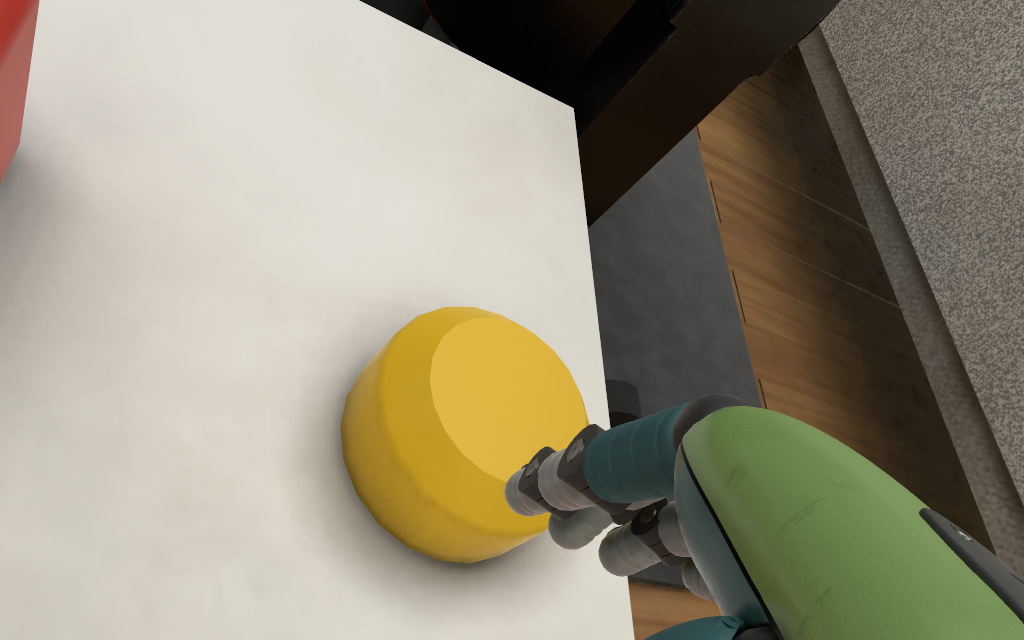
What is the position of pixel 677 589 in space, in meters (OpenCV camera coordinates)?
(0.231, 0.377, 1.067)

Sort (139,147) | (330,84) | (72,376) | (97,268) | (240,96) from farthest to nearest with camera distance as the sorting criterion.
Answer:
1. (330,84)
2. (240,96)
3. (139,147)
4. (97,268)
5. (72,376)

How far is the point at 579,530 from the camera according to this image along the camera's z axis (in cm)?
21.6

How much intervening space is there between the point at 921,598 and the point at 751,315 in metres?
1.519

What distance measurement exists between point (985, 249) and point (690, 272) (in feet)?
1.591

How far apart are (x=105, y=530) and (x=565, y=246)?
39.2 centimetres

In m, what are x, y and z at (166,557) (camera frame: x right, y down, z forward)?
(-0.157, 0.108, 0.346)

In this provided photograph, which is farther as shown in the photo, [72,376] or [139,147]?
[139,147]

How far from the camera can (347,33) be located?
605mm

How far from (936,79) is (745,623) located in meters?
1.615

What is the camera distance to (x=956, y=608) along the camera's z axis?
8.1 cm

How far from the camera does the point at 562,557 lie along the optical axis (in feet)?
1.527

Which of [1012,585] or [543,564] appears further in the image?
[543,564]

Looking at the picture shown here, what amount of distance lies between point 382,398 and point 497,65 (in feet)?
2.688

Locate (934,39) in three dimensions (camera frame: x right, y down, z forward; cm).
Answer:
(80.9, -53.7, 146.1)

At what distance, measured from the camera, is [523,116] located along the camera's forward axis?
682mm

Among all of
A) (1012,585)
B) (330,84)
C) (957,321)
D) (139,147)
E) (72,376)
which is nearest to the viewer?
(1012,585)

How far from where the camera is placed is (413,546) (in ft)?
1.348

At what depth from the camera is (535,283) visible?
578 millimetres

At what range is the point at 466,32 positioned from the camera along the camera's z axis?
41.46 inches

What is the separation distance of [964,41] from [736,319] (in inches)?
25.69

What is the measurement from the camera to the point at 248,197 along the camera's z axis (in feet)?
1.548
